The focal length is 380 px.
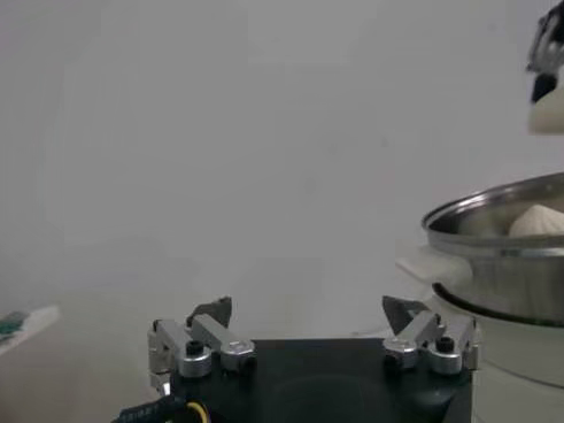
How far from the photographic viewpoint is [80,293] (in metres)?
0.67

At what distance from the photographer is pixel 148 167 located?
0.65 m

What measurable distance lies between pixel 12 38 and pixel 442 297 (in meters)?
0.75

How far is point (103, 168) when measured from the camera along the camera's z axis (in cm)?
64.3

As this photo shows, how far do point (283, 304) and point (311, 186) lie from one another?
0.21 m

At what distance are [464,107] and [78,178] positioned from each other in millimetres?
674

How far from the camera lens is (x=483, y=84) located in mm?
644

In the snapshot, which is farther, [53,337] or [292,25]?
[53,337]

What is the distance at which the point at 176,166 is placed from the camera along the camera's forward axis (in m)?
0.65

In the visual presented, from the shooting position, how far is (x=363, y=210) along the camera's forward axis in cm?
66.3

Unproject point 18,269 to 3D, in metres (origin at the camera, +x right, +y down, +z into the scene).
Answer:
(-0.460, 0.101, 0.660)

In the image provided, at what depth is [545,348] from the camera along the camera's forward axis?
0.962 ft

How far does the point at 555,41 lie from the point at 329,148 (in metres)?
0.34

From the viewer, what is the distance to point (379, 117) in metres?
0.65

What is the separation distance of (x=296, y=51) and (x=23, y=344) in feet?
2.31

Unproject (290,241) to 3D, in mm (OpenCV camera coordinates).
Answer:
(14, 54, 666)

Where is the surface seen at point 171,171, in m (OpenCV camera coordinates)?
(-0.188, -0.067, 0.647)

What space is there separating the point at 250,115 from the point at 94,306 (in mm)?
434

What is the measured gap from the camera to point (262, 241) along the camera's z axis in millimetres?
665
